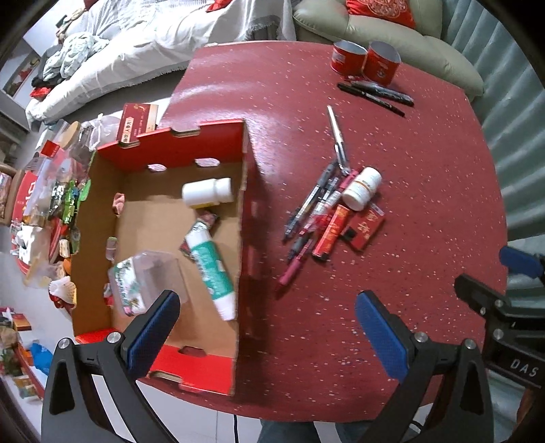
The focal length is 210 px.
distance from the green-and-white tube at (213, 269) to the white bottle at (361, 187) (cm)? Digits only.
20.4

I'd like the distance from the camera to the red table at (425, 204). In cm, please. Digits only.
25.7

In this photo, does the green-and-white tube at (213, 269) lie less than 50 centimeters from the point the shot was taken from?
yep

